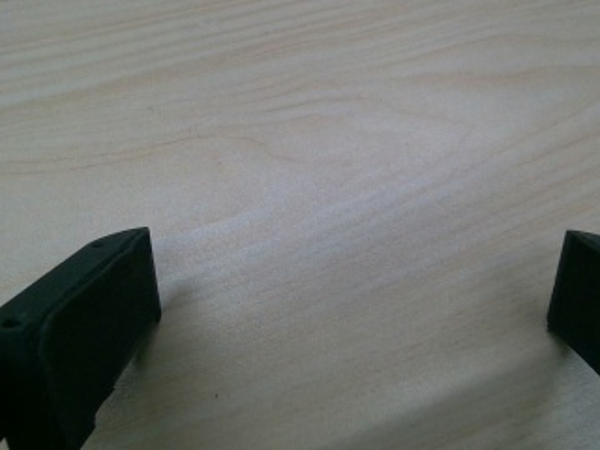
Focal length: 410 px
Prompt: Find the distance between the point at x=119, y=265 and the camera. [inches] Number only.
Response: 3.0

Prompt: What distance is the point at x=434, y=214 from the camera at (inches)? Number only.
Response: 4.4

Prompt: Report the depth value at the point at x=158, y=145. [inches] Number only.
Response: 4.9

Prompt: is the point at x=270, y=109 behind the point at x=495, y=244 depth-wise
Response: Yes.

Prompt: how far apart the point at x=585, y=195 and the point at x=542, y=347
[inches] Number only.
Response: 1.9

Prompt: Checking: how far is the point at x=542, y=347 from my camera right now (inches)? Number only.
Response: 3.7

